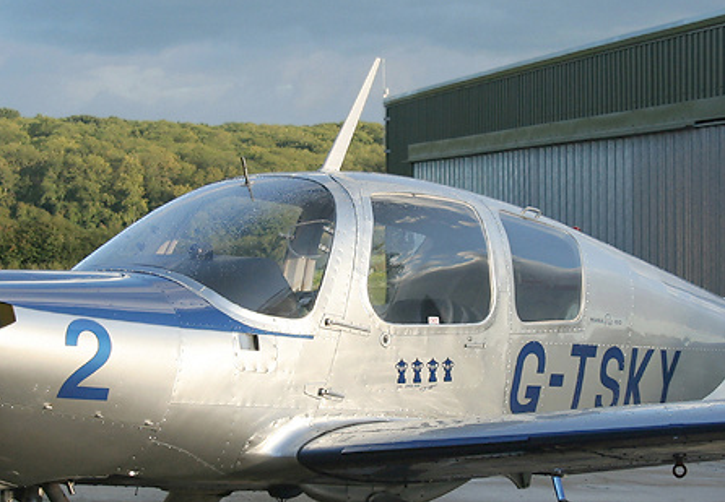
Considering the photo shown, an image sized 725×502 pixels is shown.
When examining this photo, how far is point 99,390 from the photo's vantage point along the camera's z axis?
5.47 m

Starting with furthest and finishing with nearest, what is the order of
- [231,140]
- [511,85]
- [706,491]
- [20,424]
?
[231,140]
[511,85]
[706,491]
[20,424]

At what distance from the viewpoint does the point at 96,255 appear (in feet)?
21.6

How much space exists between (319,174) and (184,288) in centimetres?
107

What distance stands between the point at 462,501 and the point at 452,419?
4.69m

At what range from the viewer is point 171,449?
18.9 feet

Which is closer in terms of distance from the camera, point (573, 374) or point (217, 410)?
point (217, 410)

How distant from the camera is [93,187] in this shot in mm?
61210

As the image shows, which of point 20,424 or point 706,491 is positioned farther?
point 706,491

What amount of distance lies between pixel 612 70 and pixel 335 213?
61.1ft

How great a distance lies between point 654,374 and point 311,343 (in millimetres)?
2255

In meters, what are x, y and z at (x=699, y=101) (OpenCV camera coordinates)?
(5.14, -2.27, 21.44)

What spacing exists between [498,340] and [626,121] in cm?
1733

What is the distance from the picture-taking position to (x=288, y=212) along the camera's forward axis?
639cm

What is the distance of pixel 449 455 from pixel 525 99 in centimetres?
2231

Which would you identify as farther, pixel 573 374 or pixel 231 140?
pixel 231 140

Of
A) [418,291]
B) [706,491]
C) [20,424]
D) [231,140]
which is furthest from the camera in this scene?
[231,140]

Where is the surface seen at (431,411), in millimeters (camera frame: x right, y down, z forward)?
(318, 742, 6459)

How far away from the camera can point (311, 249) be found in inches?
245

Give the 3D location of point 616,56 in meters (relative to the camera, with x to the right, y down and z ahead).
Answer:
(4.32, -3.30, 23.93)

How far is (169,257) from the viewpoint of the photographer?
632 cm

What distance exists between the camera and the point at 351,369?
621 cm

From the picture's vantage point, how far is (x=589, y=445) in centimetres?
538
